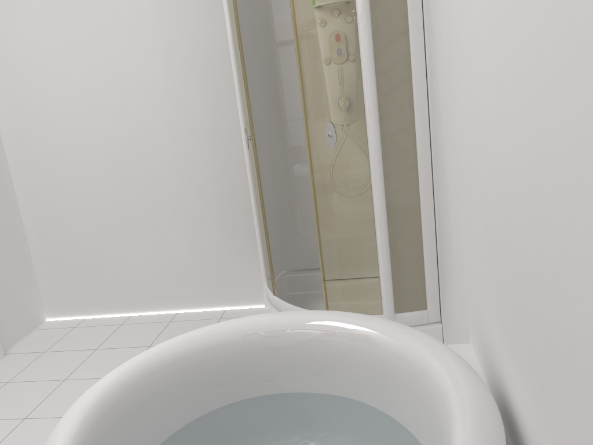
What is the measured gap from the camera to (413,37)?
2013 millimetres

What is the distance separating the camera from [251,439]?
4.40 feet

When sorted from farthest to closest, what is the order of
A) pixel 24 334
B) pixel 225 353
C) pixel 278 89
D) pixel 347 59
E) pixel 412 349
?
pixel 24 334
pixel 278 89
pixel 347 59
pixel 225 353
pixel 412 349

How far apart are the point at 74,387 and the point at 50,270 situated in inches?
44.8

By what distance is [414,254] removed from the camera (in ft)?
7.30

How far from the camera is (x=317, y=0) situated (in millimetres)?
2018

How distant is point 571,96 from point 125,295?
10.7ft

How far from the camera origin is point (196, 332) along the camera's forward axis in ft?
4.95

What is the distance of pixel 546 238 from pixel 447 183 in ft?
3.24

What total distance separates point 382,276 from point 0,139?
103 inches

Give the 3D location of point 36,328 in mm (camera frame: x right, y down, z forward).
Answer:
(-1750, 712, 3461)

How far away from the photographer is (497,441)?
97 centimetres

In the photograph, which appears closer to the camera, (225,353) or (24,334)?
(225,353)

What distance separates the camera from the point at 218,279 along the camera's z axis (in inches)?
132

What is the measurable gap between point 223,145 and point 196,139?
0.17 m

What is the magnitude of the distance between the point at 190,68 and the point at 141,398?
219 centimetres

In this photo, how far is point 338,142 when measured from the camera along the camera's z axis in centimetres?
214

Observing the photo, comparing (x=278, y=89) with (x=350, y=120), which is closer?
(x=350, y=120)

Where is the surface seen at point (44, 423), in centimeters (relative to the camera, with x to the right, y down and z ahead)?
(-114, 91, 233)

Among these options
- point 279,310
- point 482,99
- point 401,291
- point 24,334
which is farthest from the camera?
point 24,334

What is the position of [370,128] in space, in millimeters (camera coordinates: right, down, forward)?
(302, -379, 2081)

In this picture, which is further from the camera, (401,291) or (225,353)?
(401,291)

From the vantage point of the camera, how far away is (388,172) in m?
2.14
